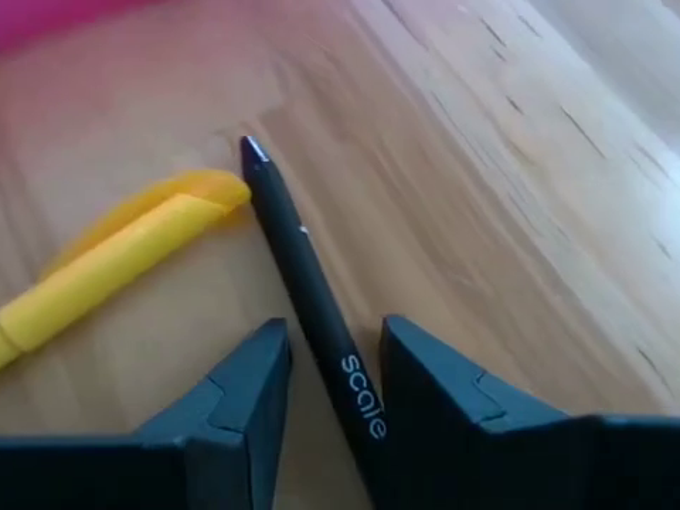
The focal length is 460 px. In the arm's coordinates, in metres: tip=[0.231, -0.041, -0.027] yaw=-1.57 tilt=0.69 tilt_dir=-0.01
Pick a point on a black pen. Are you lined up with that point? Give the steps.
Black pen: at (312, 303)
Going straight down, the gripper lands at: (328, 337)
Offset right in the picture ≈ -0.004 m
Offset up in the picture ≈ 0.004 m
Picture right, in the arm's axes = (cos(yaw), sin(yaw)) = (cos(-1.57), sin(-1.57)) = (0.001, -1.000)
Picture up, in the arm's axes = (-sin(yaw), cos(yaw)) = (1.000, 0.001)
Move = offset right × picture right + offset up × picture up = -0.004 × (0.001, -1.000) + 0.004 × (1.000, 0.001) = (0.004, 0.004) m
Target = tip + move = (0.231, -0.041) + (0.004, 0.004) = (0.235, -0.037) m
Distance to move = √(0.004² + 0.004²) = 0.006 m
Lined up (within 0.02 m)? 0.006 < 0.02, so yes
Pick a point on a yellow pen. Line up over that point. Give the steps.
Yellow pen: at (94, 269)
Going straight down, the gripper lands at: (328, 337)
Offset right in the picture ≈ -0.048 m
Offset up in the picture ≈ 0.010 m
Picture right, in the arm's axes = (cos(yaw), sin(yaw)) = (cos(-1.57), sin(-1.57)) = (0.001, -1.000)
Picture up, in the arm's axes = (-sin(yaw), cos(yaw)) = (1.000, 0.001)
Move = offset right × picture right + offset up × picture up = -0.048 × (0.001, -1.000) + 0.010 × (1.000, 0.001) = (0.010, 0.048) m
Target = tip + move = (0.231, -0.041) + (0.010, 0.048) = (0.241, 0.007) m
Distance to move = √(0.010² + 0.048²) = 0.049 m
Lined up to begin with (within 0.02 m)? 0.049 ≥ 0.02, so no
